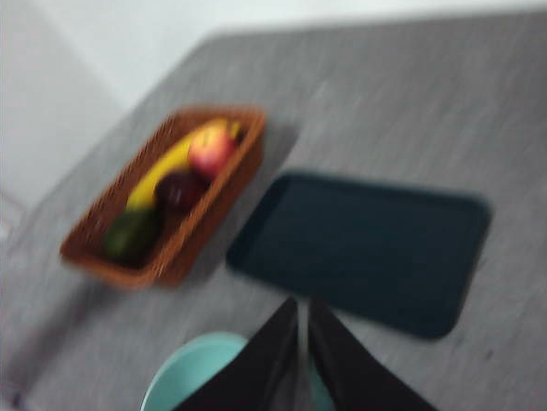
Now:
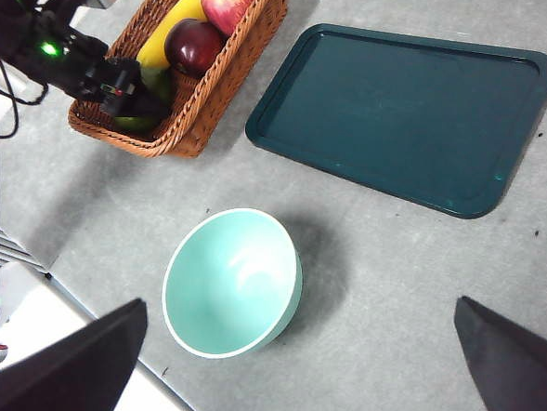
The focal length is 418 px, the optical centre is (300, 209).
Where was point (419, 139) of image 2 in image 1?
[381, 266]
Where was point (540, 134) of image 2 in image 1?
[483, 264]
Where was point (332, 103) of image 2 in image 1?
[305, 234]
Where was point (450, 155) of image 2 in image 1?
[409, 281]
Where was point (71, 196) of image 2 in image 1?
[53, 323]
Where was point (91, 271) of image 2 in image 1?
[65, 401]
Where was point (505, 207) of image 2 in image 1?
[460, 329]
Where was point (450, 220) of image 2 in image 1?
[414, 342]
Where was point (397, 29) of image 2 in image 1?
[358, 173]
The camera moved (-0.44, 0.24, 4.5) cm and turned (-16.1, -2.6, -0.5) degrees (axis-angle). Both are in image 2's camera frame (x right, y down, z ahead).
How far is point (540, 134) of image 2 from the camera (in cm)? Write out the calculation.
Match in image 1: (483, 264)
Lens distortion: small
With the camera's turn undone = (483, 264) rotated by (16.1, 2.6, 0.5) degrees = (507, 147)
Parallax in x = 507 − 540 = -33 px
Pixels from centre = 507 − 300 = 207 px
Depth = (focal length × move right − pixels from centre × move ahead) ÷ parallax = (418 × (-0.44) − 207 × 4.5) ÷ (-33) = (-183.92 − 931.5) ÷ (-33) = -1115.42 ÷ (-33) = 33.8 cm
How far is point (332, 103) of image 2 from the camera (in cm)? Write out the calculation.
Match in image 1: (305, 234)
Lens distortion: small
With the camera's turn undone = (305, 234) rotated by (16.1, 2.6, 0.5) degrees = (325, 115)
Parallax in y = 115 − 103 = 12 px
Pixels from centre = 115 − 209 = -94 px
Depth = (focal length × move down − pixels from centre × move ahead) ÷ parallax = (418 × 0.24 − (-94) × 4.5) ÷ 12 = (100.32 − (-423)) ÷ 12 = 523.32 ÷ 12 = 43.6 cm
